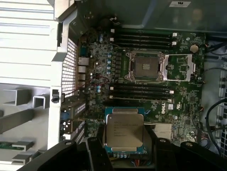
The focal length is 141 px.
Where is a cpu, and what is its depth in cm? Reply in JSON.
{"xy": [125, 131], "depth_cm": 16.0}
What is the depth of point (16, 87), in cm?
37.2
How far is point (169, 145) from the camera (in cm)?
10.0
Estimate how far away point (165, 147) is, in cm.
9.7
